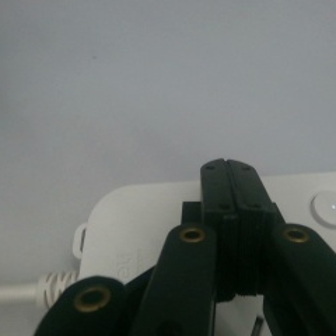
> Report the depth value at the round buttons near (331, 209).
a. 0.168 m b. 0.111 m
b
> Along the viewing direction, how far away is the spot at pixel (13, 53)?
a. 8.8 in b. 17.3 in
a
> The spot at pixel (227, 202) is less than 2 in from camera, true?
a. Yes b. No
b
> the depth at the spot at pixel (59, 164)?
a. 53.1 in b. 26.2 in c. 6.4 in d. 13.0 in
c
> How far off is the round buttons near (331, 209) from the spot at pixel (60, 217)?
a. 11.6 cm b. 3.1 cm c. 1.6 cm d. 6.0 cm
a
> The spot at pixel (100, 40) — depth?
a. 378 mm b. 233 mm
b
